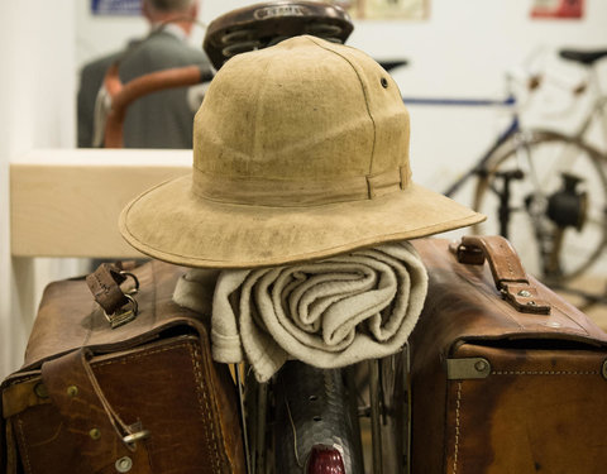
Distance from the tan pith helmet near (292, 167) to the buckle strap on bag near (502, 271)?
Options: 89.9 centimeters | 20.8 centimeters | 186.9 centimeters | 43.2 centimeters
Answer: 20.8 centimeters
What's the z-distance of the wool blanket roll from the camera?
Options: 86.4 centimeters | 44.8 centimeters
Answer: 86.4 centimeters
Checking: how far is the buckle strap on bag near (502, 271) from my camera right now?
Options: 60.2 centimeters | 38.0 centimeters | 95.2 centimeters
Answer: 95.2 centimeters
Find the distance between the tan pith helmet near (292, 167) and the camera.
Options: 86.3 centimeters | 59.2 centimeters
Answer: 86.3 centimeters
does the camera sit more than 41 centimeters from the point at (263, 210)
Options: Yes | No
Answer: Yes
